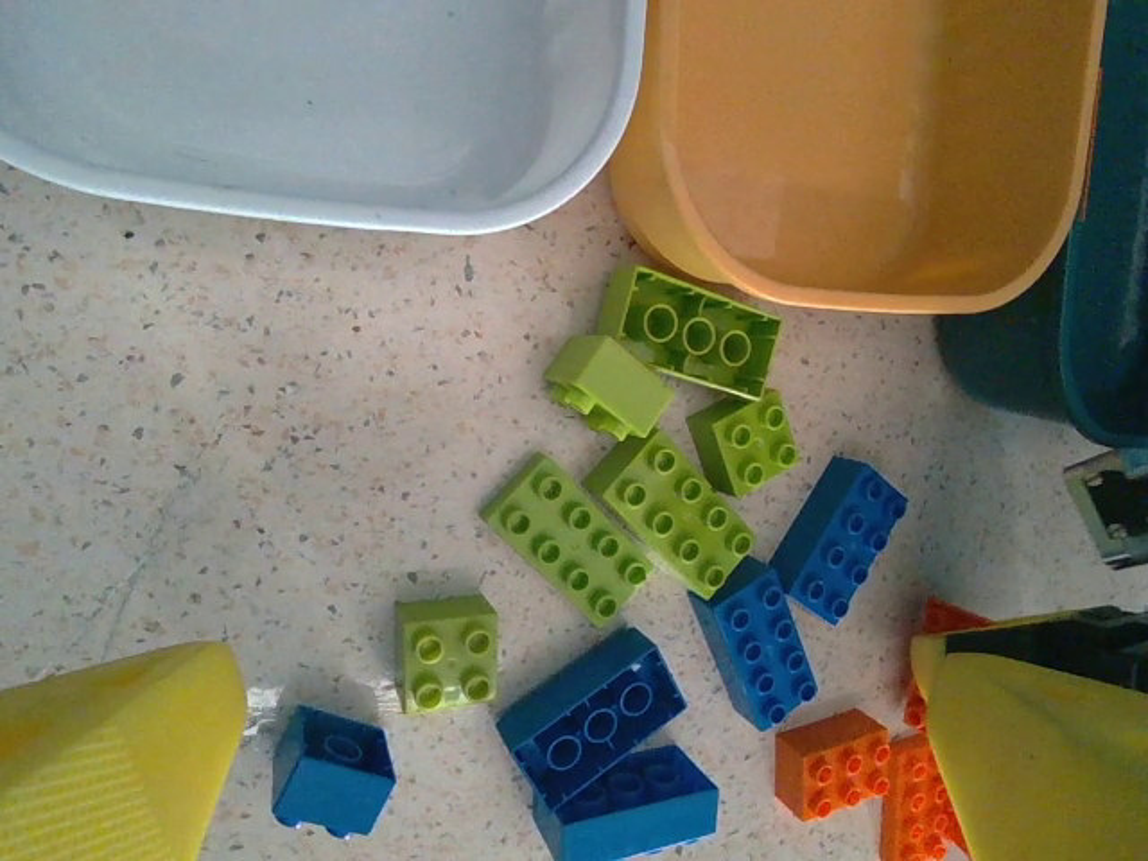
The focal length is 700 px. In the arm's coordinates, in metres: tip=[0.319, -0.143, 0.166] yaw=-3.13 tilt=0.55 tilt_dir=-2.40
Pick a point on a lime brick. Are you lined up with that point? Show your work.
Lime brick: pixel (544, 515)
Where the gripper would land: (395, 482)
Gap right in the picture ~ 0.049 m
Gap up in the picture ~ -0.015 m
Picture right, in the arm's axes = (cos(yaw), sin(yaw)) = (cos(-3.13), sin(-3.13)) = (-1.000, -0.012)
Picture up, in the arm's axes = (-sin(yaw), cos(yaw)) = (0.012, -1.000)
Move = gap right * picture right + gap up * picture up = 0.049 * (-1.000, -0.012) + (-0.015) * (0.012, -1.000) = (-0.049, 0.014) m
Target = tip + move = (0.319, -0.143) + (-0.049, 0.014) = (0.270, -0.129) m
Distance to move = sqrt((-0.049)**2 + 0.014**2) = 0.051 m
Lined up (within 0.02 m)? 0.051 >= 0.02, so no
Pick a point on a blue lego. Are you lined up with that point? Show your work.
Blue lego: pixel (332, 772)
Where the gripper would land: (395, 482)
Gap right in the picture ~ -0.026 m
Gap up in the picture ~ -0.081 m
Picture right, in the arm's axes = (cos(yaw), sin(yaw)) = (cos(-3.13), sin(-3.13)) = (-1.000, -0.012)
Picture up, in the arm's axes = (-sin(yaw), cos(yaw)) = (0.012, -1.000)
Move = gap right * picture right + gap up * picture up = -0.026 * (-1.000, -0.012) + (-0.081) * (0.012, -1.000) = (0.025, 0.081) m
Target = tip + move = (0.319, -0.143) + (0.025, 0.081) = (0.344, -0.062) m
Distance to move = sqrt(0.025**2 + 0.081**2) = 0.085 m
Lined up (within 0.02 m)? 0.085 >= 0.02, so no
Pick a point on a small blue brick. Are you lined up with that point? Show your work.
Small blue brick: pixel (600, 707)
Where the gripper would land: (395, 482)
Gap right in the picture ~ 0.066 m
Gap up in the picture ~ -0.085 m
Picture right, in the arm's axes = (cos(yaw), sin(yaw)) = (cos(-3.13), sin(-3.13)) = (-1.000, -0.012)
Picture up, in the arm's axes = (-sin(yaw), cos(yaw)) = (0.012, -1.000)
Move = gap right * picture right + gap up * picture up = 0.066 * (-1.000, -0.012) + (-0.085) * (0.012, -1.000) = (-0.067, 0.084) m
Target = tip + move = (0.319, -0.143) + (-0.067, 0.084) = (0.252, -0.059) m
Distance to move = sqrt((-0.067)**2 + 0.084**2) = 0.107 m
Lined up (within 0.02 m)? 0.107 >= 0.02, so no
